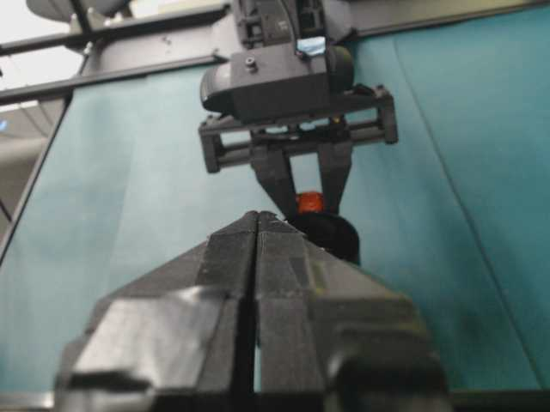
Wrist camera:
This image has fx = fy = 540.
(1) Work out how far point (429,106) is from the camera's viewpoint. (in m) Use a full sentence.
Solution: From where the picture was taken, point (429,106) is about 0.631 m away.
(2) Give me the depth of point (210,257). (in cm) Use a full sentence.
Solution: Point (210,257) is at a depth of 8.9 cm.
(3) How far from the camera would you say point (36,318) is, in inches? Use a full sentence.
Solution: Point (36,318) appears at a camera distance of 18.9 in.
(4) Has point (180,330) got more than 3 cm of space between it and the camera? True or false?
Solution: true
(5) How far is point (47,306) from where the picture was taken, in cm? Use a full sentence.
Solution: The distance from the camera to point (47,306) is 48.9 cm.
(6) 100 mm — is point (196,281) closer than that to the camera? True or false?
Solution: true
